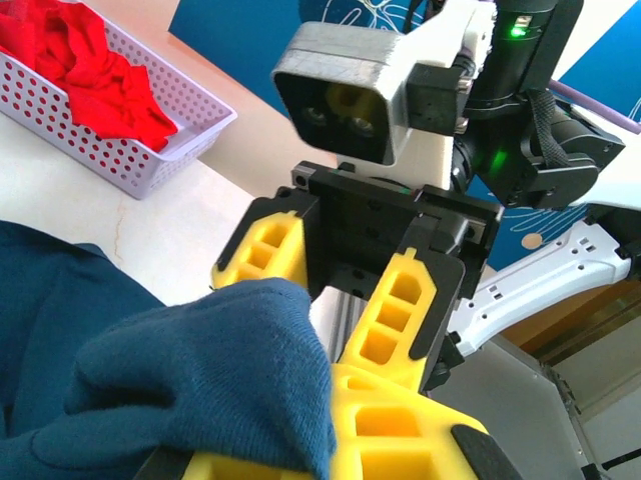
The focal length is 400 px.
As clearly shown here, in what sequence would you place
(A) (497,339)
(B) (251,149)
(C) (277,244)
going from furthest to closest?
(A) (497,339)
(B) (251,149)
(C) (277,244)

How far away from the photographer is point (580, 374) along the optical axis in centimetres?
187.4

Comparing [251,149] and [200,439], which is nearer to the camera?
[200,439]

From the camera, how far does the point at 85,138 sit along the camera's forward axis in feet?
1.558

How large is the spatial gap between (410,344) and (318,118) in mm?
80

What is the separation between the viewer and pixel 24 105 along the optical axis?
0.466 metres

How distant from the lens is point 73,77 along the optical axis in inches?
21.22

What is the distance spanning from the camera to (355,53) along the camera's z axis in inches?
4.56

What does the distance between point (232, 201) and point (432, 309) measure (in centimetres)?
54.4

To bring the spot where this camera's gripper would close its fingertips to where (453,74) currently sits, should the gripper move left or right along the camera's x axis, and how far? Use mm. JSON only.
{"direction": "right", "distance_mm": 37}

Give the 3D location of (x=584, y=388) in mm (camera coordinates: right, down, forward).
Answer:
(1261, 715, 1867)

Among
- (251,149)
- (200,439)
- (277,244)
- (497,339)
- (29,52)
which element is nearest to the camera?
(200,439)

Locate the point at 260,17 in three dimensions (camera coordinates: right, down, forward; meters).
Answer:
(-0.094, -0.346, 0.608)

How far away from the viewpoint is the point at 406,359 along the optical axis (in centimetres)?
12.3

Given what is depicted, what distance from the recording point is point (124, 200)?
1.646 ft

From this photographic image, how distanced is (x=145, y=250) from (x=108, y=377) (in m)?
0.430

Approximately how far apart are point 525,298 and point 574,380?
1888 mm

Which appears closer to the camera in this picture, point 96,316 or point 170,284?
point 96,316

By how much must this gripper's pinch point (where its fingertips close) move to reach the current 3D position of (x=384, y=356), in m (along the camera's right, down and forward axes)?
(0.019, 0.003, 0.035)

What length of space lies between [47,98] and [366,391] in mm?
537

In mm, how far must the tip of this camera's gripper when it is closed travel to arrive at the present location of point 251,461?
36

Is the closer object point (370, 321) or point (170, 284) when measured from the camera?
point (370, 321)

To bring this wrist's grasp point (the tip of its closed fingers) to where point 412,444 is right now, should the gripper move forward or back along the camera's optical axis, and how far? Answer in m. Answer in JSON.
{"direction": "back", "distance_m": 0.034}

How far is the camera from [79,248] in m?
0.395

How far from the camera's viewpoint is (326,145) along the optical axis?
14.5cm

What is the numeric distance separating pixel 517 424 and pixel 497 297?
0.384 m

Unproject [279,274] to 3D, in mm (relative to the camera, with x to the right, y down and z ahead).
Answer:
(-16, 14, 152)
